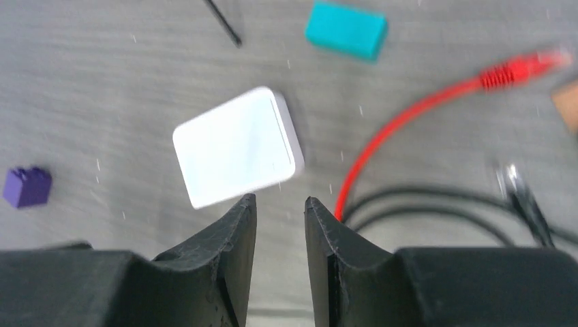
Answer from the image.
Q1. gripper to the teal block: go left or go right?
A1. The side of the gripper that the teal block is on is the right.

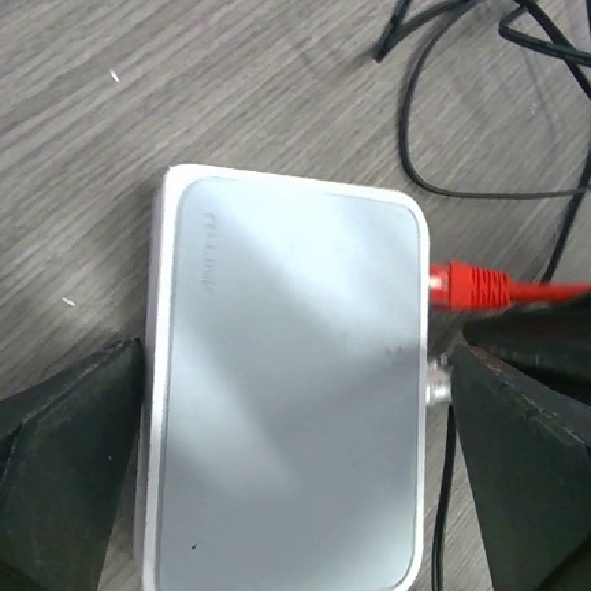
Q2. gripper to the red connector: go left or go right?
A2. The side of the gripper that the red connector is on is the right.

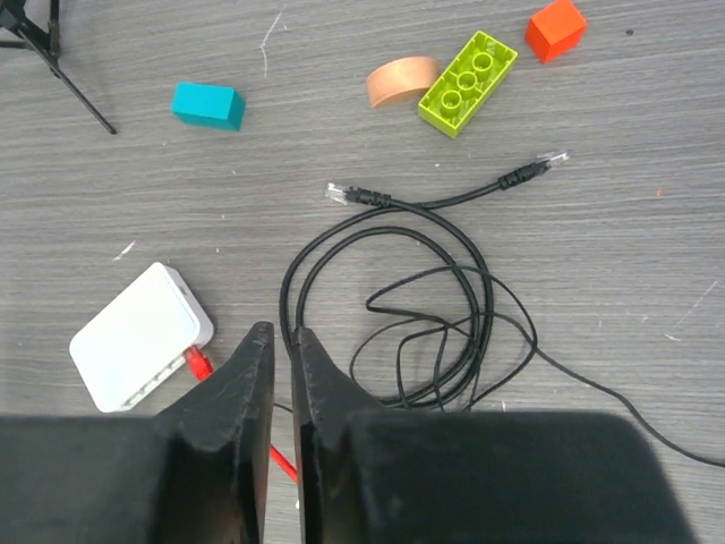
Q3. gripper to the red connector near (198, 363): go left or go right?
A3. The side of the gripper that the red connector near (198, 363) is on is the left.

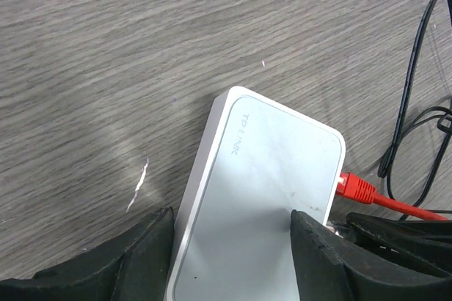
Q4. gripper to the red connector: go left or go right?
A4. The side of the gripper that the red connector is on is the right.

